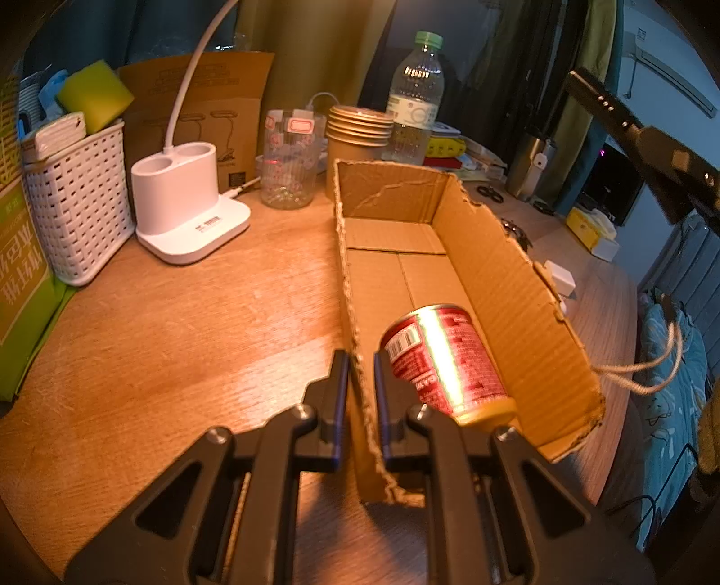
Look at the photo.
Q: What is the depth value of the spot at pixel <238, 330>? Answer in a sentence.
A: In camera coordinates, the spot at pixel <238, 330> has a depth of 16.9 centimetres.
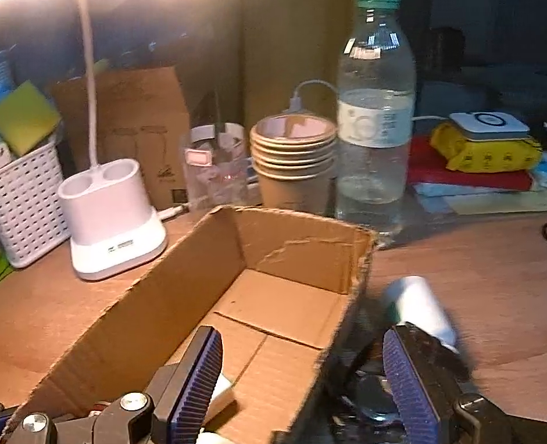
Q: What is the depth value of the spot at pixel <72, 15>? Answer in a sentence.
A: In camera coordinates, the spot at pixel <72, 15> has a depth of 36.8 centimetres.
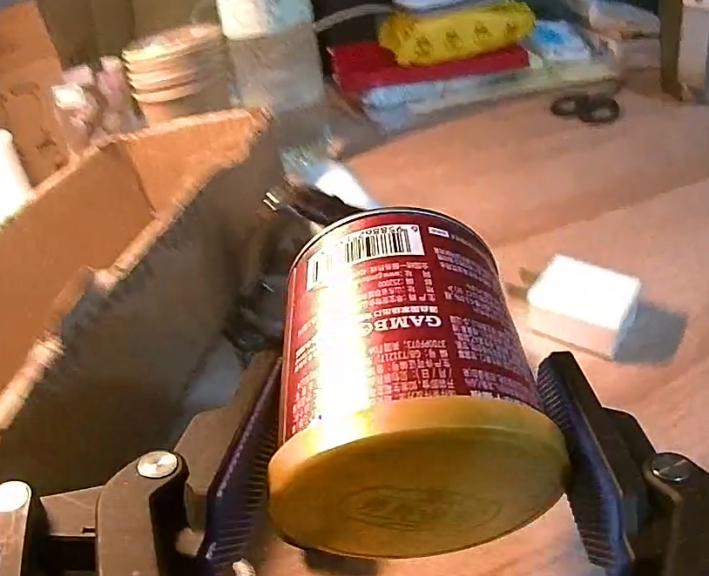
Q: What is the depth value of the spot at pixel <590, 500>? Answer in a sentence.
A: In camera coordinates, the spot at pixel <590, 500> has a depth of 7.8 centimetres.
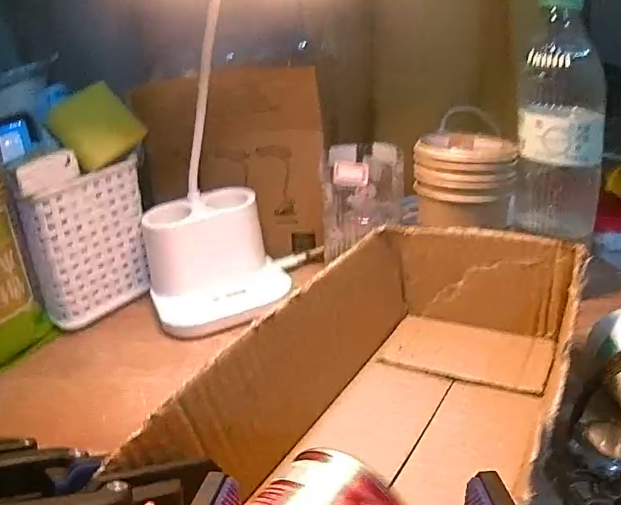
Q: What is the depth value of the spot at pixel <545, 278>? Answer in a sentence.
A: In camera coordinates, the spot at pixel <545, 278> has a depth of 26.6 centimetres.
